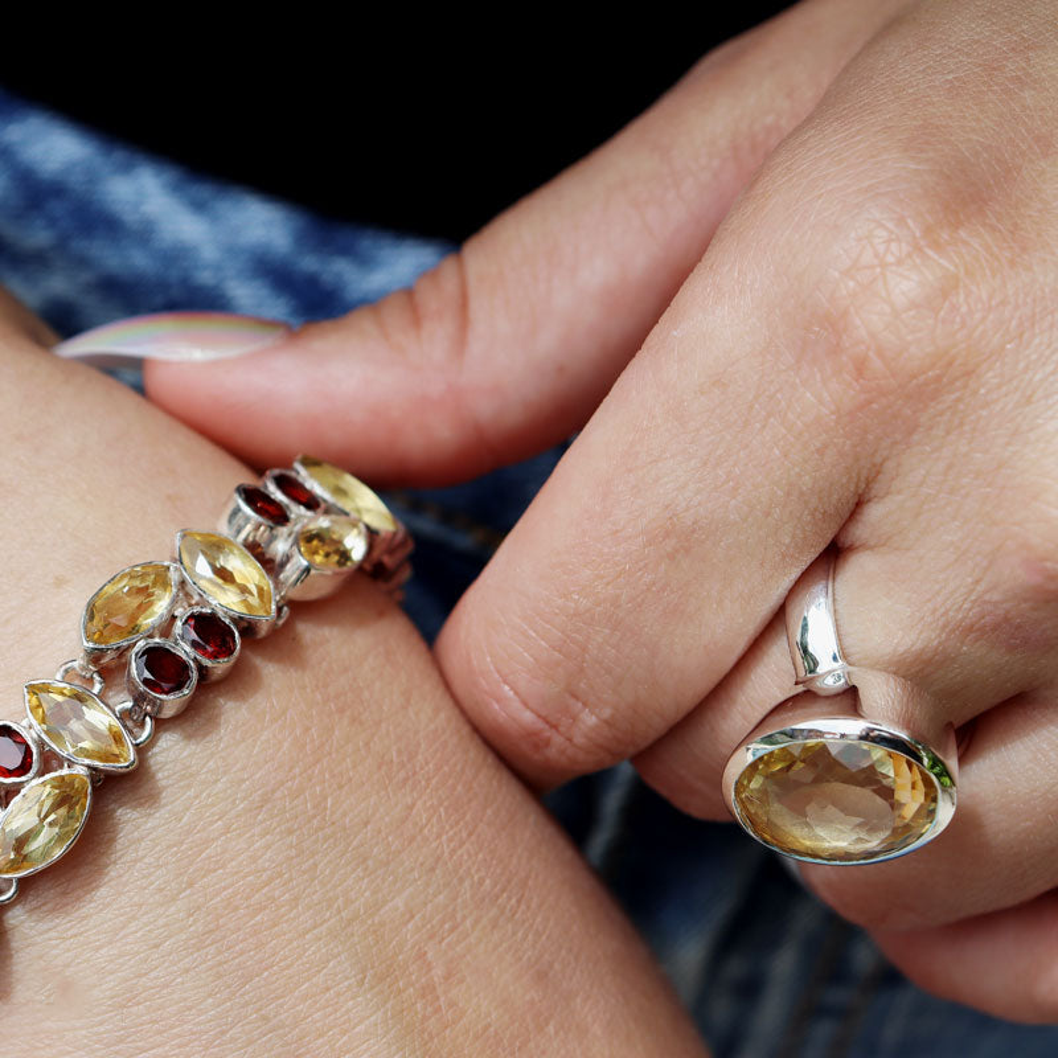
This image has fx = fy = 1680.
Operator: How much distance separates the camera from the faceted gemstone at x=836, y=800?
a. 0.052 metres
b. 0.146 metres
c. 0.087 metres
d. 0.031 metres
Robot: b. 0.146 metres
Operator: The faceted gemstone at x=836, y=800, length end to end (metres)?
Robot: 0.017 metres
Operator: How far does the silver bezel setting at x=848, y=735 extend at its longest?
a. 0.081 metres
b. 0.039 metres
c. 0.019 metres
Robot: c. 0.019 metres
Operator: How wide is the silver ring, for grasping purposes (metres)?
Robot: 0.020 metres
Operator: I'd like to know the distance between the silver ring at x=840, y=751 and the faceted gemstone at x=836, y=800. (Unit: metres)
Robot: 0.006 metres
